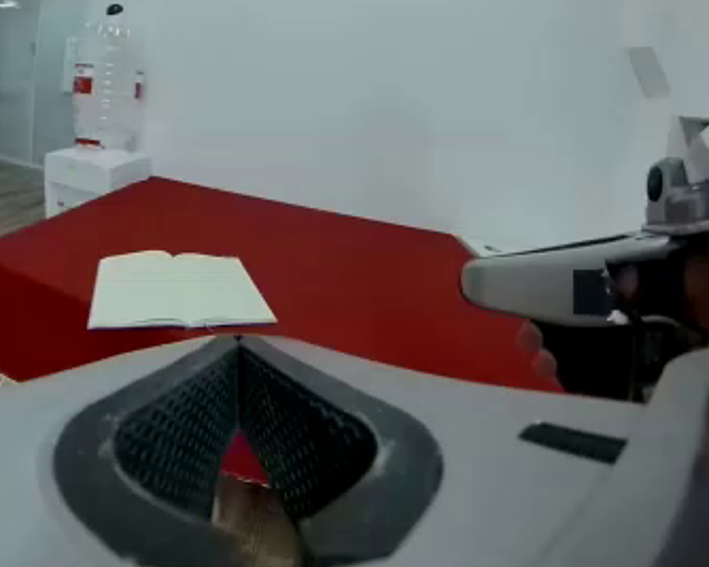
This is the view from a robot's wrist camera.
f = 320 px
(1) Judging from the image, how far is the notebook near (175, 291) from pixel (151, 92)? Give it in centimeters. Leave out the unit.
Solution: 92.0
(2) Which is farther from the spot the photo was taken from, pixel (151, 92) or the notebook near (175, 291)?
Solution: pixel (151, 92)
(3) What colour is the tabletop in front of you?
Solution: Red
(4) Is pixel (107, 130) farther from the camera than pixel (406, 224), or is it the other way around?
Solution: pixel (406, 224)
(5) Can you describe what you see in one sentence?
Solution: I see an open book with pale pages lying on a red tabletop, with my gripper in the foreground, another robot arm on the right, and a large clear bottle on a white cabinet in the background.
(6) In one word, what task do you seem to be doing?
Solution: Unclear
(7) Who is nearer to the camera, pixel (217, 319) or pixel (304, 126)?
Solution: pixel (217, 319)
